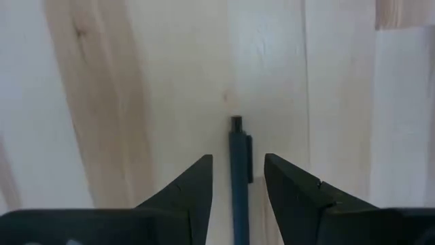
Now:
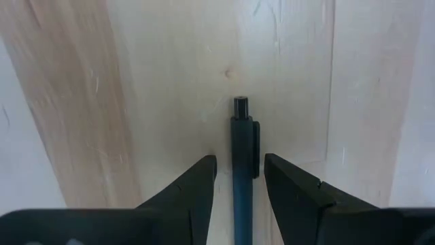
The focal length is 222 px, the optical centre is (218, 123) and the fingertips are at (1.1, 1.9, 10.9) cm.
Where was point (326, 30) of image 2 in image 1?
[300, 64]
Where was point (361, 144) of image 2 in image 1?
[336, 152]
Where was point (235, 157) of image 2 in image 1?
[233, 163]
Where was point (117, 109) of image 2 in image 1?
[140, 125]
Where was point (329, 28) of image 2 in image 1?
[303, 63]
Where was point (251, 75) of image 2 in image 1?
[243, 98]
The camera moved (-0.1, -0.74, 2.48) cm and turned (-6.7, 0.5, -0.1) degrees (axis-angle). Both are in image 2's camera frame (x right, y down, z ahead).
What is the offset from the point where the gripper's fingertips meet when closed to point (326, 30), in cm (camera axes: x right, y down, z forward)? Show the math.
Match in image 1: (300, 64)
Lens distortion: small
Without the rotation = (300, 64) rotated by (6.7, -0.5, 0.1) degrees = (301, 36)
Disparity in x = 301 - 326 = -25 px
Pixels from centre = 301 - 218 = 83 px
Depth = (focal length * move right - pixels from centre * move ahead) / disparity = (222 * (-0.1) - 83 * 2.48) / (-25) = (-22.2 - 205.84) / (-25) = -228.04 / (-25) = 9.1 cm
Right of the camera = (x - centre x) * depth / focal length = (326 - 218) * 9.1 / 222 = 4.4 cm
Down from the camera = (y - centre y) * depth / focal length = (30 - 123) * 9.1 / 222 = -3.8 cm
From the fingertips = (right, down, depth) - fingertips = (4.4, -3.8, 9.1) - (1.1, 1.9, 10.9) = (3.3, -5.7, -1.8) cm
If I closed now, would that point be between the fingertips? no
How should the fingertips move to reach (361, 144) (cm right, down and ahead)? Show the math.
Match in image 1: (336, 152)
Lens distortion: small
Without the rotation = (336, 152) rotated by (6.7, -0.5, 0.1) degrees = (333, 126)
Disparity in x = 333 - 361 = -28 px
Pixels from centre = 333 - 218 = 115 px
Depth = (focal length * move right - pixels from centre * move ahead) / disparity = (222 * (-0.1) - 115 * 2.48) / (-28) = (-22.2 - 285.2) / (-28) = -307.4 / (-28) = 11.0 cm
Right of the camera = (x - centre x) * depth / focal length = (361 - 218) * 11.0 / 222 = 7.1 cm
Down from the camera = (y - centre y) * depth / focal length = (144 - 123) * 11.0 / 222 = 1.0 cm
From the fingertips = (right, down, depth) - fingertips = (7.1, 1.0, 11.0) - (1.1, 1.9, 10.9) = (6.0, -0.9, 0.1) cm
If I closed now, would that point be between the fingertips? no
